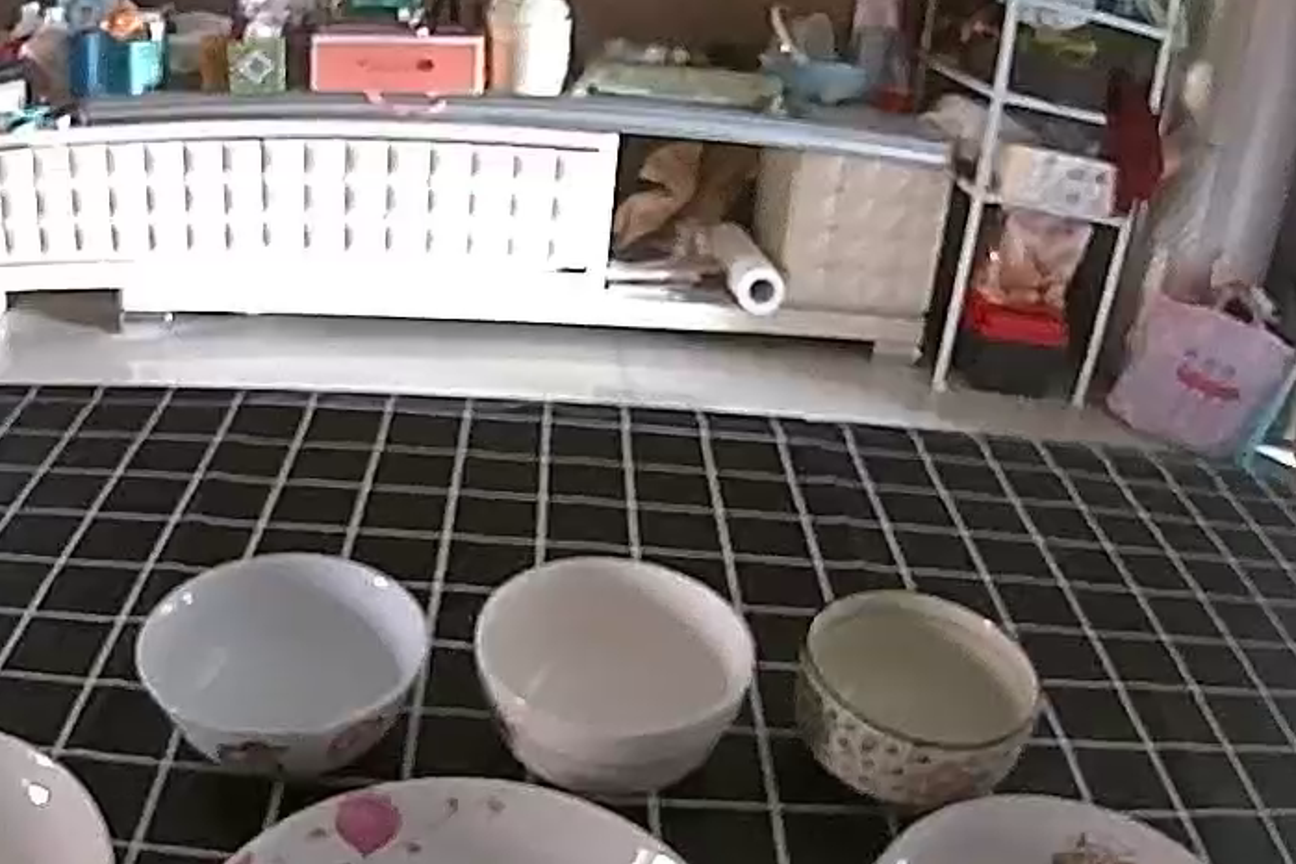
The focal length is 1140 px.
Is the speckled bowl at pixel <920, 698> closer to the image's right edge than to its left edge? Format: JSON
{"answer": "yes"}
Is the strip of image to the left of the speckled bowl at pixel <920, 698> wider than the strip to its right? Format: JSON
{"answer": "yes"}
